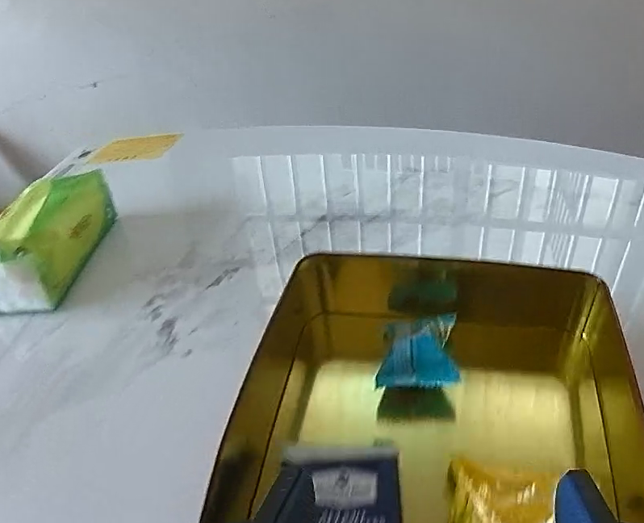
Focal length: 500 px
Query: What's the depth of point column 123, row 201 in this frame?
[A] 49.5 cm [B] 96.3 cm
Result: [A] 49.5 cm
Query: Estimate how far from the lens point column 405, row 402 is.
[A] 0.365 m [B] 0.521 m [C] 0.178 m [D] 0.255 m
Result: [D] 0.255 m
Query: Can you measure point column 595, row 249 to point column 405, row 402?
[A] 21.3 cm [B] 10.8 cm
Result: [A] 21.3 cm
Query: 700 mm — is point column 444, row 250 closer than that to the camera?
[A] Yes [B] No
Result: [A] Yes
